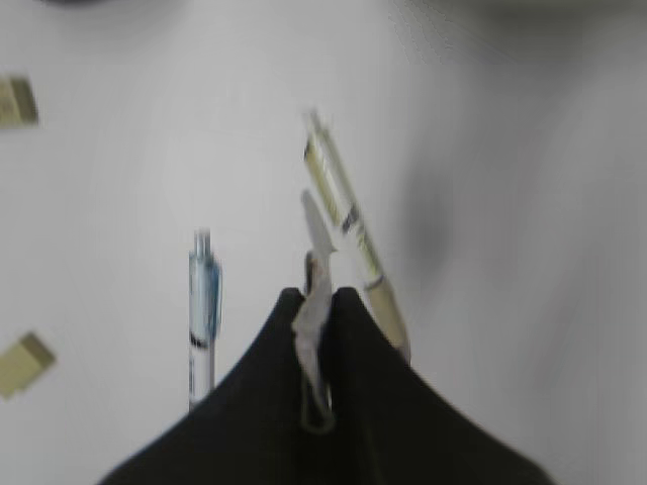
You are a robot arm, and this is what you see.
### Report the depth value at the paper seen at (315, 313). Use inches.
4.1

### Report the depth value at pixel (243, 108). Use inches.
9.9

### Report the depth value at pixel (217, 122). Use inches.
10.0

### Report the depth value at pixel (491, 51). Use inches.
9.5

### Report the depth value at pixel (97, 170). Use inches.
10.3

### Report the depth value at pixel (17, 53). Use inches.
9.6

